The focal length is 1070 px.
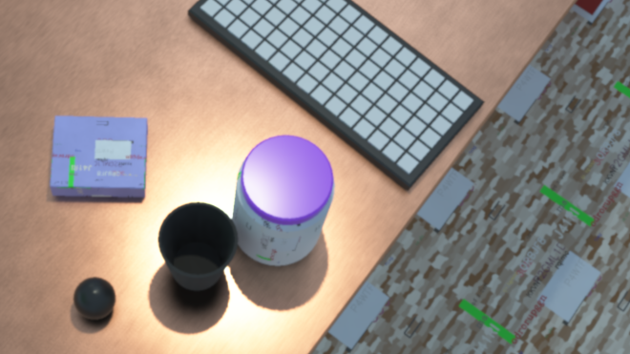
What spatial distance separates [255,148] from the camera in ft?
3.119

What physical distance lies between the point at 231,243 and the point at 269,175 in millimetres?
83

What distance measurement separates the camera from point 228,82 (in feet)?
3.660

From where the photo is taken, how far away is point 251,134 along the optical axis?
3.598 feet

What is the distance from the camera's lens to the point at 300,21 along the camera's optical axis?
113.3 cm

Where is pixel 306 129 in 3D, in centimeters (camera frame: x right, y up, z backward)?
(-0.8, 4.9, -110.6)

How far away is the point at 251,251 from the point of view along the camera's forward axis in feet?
3.361

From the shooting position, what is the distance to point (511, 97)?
2164mm

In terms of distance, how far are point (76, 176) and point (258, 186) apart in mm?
204

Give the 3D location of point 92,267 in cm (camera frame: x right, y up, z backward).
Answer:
(-21.6, -8.8, -102.5)

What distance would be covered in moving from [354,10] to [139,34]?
0.756ft

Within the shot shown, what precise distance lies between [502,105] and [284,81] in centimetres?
112.4

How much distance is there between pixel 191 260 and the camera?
103.5cm

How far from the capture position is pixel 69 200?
104.7 cm

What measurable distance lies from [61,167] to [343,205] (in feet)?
0.926

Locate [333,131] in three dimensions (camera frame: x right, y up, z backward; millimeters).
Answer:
(19, 47, -1105)

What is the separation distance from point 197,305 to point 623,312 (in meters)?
1.221

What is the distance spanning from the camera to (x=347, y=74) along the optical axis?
43.93 inches
